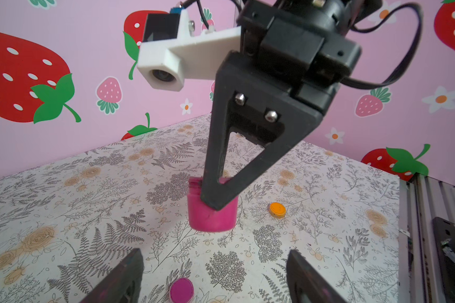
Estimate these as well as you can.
Pointing the fingers straight at the lid at (181, 289) calls for a shift of 5.2 centimeters to the left and 17.1 centimeters down.
The fingertips would draw even with the lid at (181, 289) after a forward move of 7.4 centimeters.
